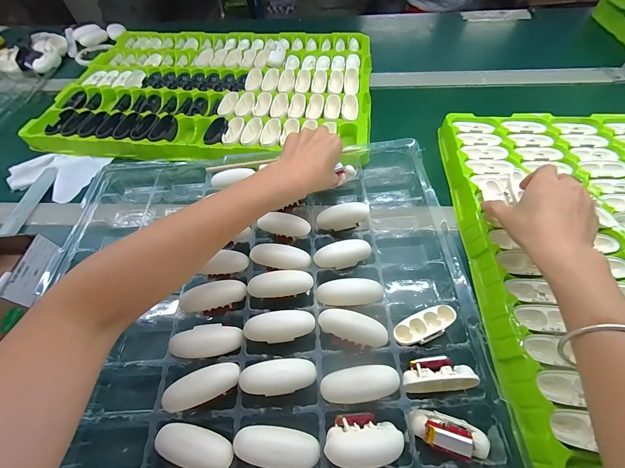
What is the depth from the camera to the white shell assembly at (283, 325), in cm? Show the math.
Edge pixels: (242, 331), (315, 322)
Actual size across the line of sight ~ 7.1 cm
Size in pixels = sqrt((315 - 242)**2 + (331 - 322)**2) = 74 px
Focal length ~ 290 px
Distance = focal length * actual size / size in pixels = 290 * 7.1 / 74 = 27.8 cm
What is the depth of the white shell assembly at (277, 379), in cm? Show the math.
Edge pixels: (238, 383), (316, 371)
Actual size across the line of sight ~ 7.1 cm
Size in pixels = sqrt((316 - 238)**2 + (383 - 371)**2) = 79 px
Distance = focal length * actual size / size in pixels = 290 * 7.1 / 79 = 26.1 cm
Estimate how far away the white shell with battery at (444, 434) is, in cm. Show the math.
Edge pixels: (408, 421), (490, 449)
Actual size across the line of sight ~ 7.0 cm
Size in pixels = sqrt((490 - 408)**2 + (449 - 421)**2) = 87 px
Distance = focal length * actual size / size in pixels = 290 * 7.0 / 87 = 23.3 cm
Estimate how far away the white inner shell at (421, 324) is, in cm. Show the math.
Edge pixels: (395, 340), (455, 310)
Actual size across the line of sight ~ 6.6 cm
Size in pixels = sqrt((455 - 395)**2 + (340 - 310)**2) = 67 px
Distance = focal length * actual size / size in pixels = 290 * 6.6 / 67 = 28.6 cm
